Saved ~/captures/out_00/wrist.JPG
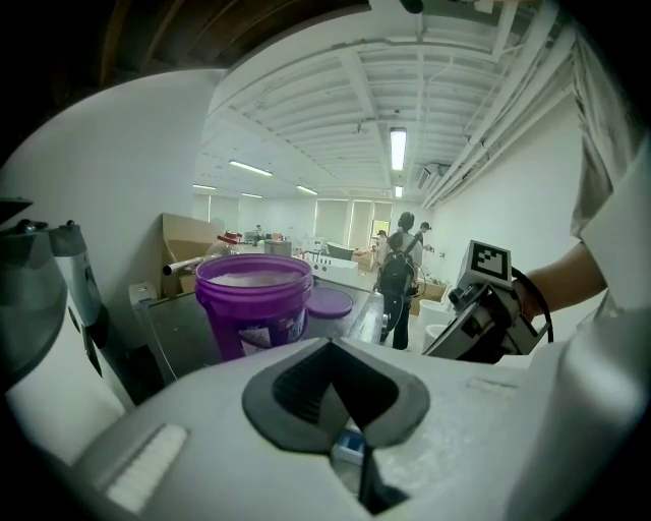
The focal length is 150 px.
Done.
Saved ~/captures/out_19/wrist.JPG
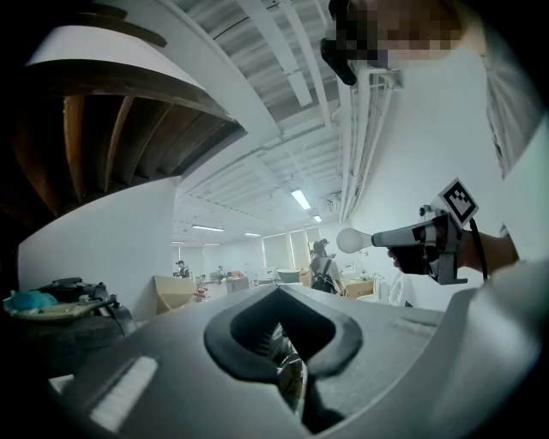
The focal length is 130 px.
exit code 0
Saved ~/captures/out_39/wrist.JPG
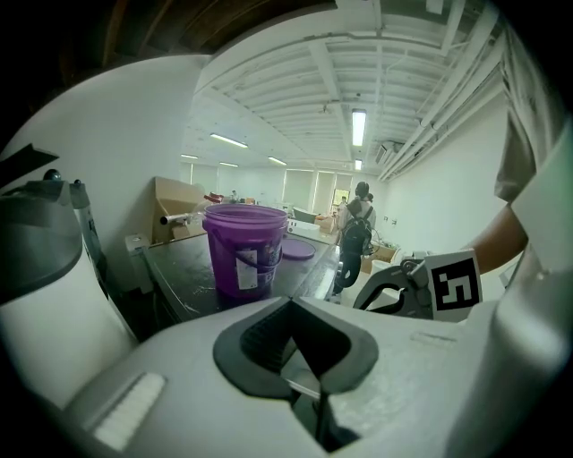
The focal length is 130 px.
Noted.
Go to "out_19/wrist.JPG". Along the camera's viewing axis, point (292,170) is 7ft out.
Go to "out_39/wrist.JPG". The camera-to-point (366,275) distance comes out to 8ft.
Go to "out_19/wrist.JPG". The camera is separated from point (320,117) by 3ft.
